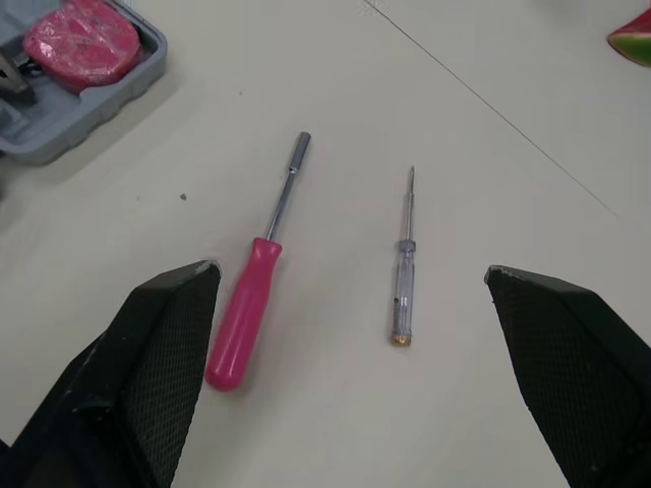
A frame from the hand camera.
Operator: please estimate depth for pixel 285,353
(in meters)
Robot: 0.224 meters.
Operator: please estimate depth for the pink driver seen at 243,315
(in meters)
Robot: 0.209 meters.
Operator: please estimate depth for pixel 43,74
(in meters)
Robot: 0.234 meters.
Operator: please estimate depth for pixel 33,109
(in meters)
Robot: 0.225 meters.
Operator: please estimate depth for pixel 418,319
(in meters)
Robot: 0.250 meters.
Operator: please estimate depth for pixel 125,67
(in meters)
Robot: 0.234 meters.
